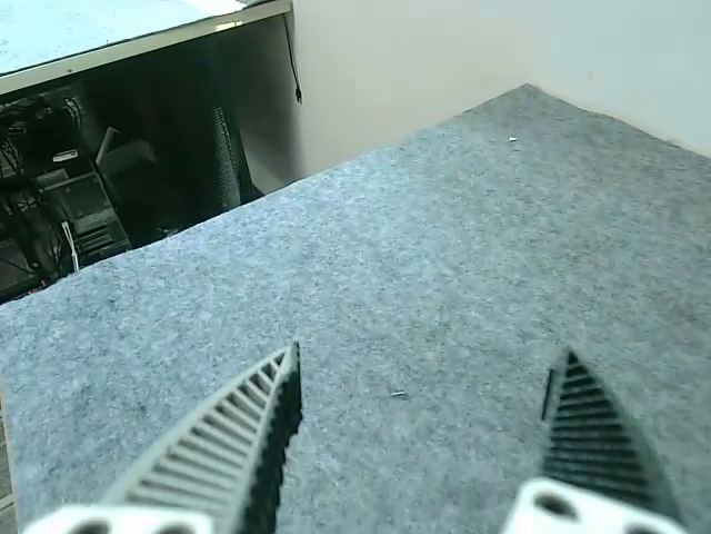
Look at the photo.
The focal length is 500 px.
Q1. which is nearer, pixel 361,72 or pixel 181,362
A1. Pixel 181,362.

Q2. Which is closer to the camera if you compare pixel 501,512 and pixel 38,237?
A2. Pixel 501,512.

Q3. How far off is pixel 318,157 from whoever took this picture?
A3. About 1250 millimeters.

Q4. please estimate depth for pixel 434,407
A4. About 300 millimeters.

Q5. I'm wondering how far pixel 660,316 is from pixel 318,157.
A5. About 1011 millimeters.

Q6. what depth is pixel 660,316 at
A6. About 332 millimeters.

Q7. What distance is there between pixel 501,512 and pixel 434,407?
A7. About 66 millimeters.

